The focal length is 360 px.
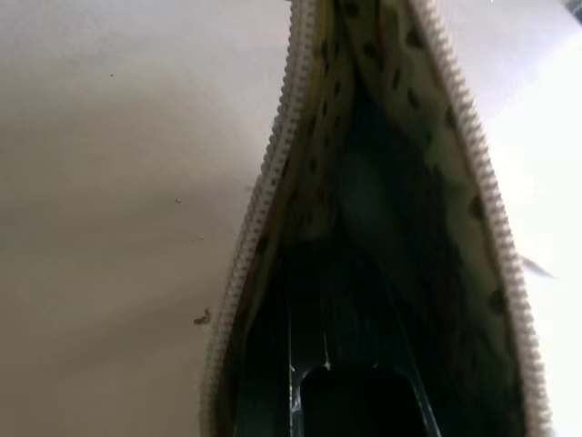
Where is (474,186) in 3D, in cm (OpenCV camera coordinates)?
(2.8, -0.5, 5.3)

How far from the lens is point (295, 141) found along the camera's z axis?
0.187ft

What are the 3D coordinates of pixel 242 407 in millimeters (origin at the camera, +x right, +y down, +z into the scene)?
(-7, 29, 54)

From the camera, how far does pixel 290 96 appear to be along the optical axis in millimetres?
55

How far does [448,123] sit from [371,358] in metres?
0.04

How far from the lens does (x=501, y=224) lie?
5.2cm

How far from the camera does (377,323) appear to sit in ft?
0.19

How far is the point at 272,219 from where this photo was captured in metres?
0.06

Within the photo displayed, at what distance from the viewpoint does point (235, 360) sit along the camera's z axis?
0.06 m

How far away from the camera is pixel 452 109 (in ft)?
0.17

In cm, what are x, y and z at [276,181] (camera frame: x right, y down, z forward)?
(-0.2, -0.6, 5.6)

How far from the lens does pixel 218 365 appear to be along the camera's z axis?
61 mm

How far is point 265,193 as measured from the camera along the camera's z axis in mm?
57

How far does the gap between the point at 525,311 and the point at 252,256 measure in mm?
42
